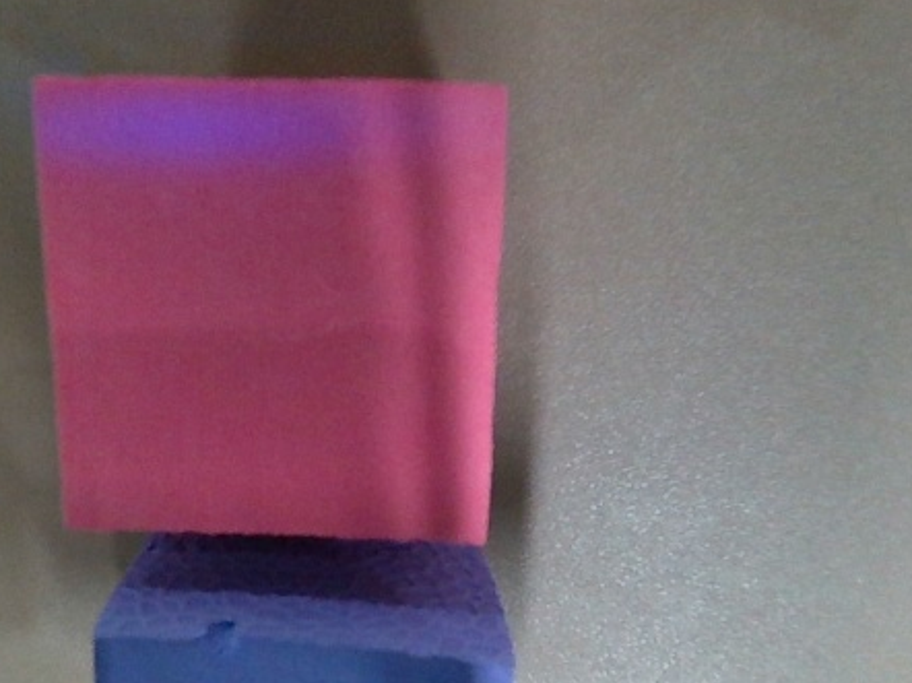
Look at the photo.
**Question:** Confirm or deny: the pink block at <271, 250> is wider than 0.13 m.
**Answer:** no

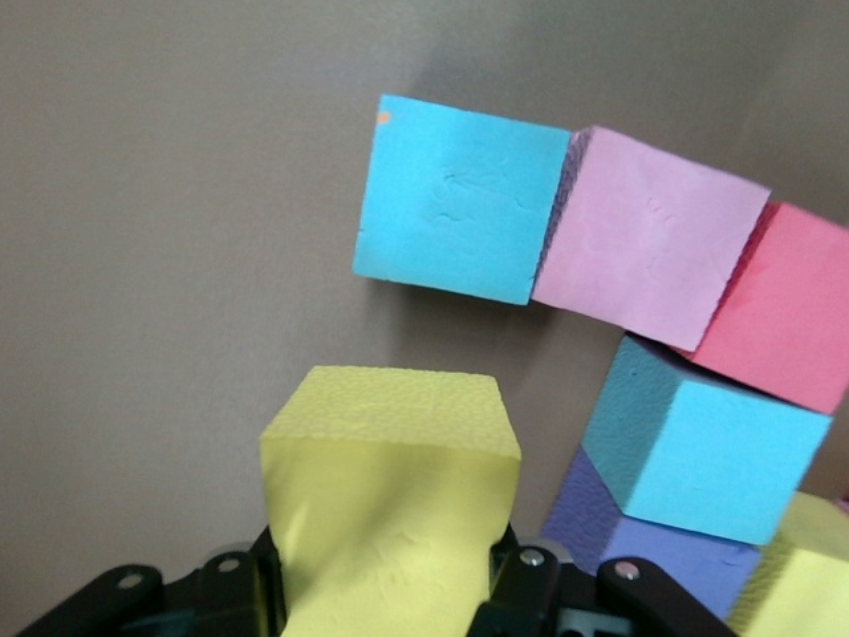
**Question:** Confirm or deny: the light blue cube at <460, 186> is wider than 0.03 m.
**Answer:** yes

